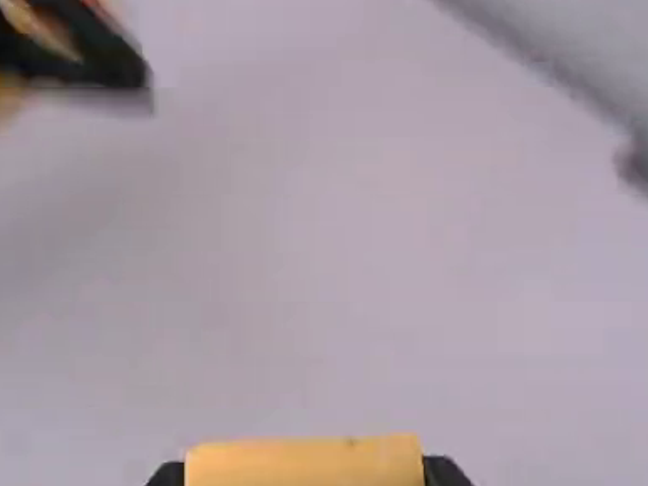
Seen from the camera, of point <51, 377> and point <171, 111> the further one is point <171, 111>.
The camera is separated from point <22, 111> by 46 cm.
In the real scene, point <216, 198> and point <171, 111> are separated by 8 cm, point to point.
The distance from the camera to point <235, 416> is 35 cm.
The camera sees point <216, 198> at a depth of 41 cm.
The distance from the camera to point <265, 275> is 38 cm.
